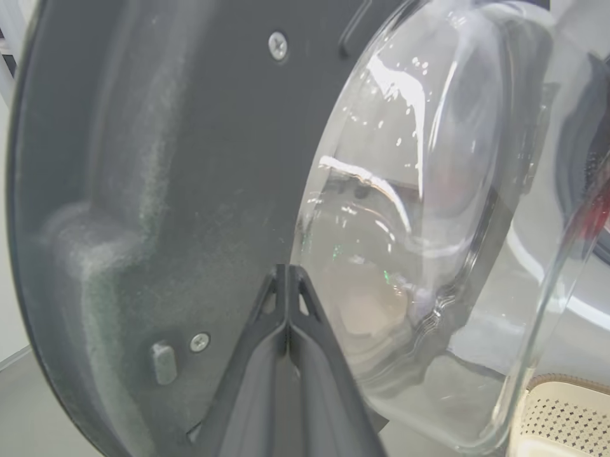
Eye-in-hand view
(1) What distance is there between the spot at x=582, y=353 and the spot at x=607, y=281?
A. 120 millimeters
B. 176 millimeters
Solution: A
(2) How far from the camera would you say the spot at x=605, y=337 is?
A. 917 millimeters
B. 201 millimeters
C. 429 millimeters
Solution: C
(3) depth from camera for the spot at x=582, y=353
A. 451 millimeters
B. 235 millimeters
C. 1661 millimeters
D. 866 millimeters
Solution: A
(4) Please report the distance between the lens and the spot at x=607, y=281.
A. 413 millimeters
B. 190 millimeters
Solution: A
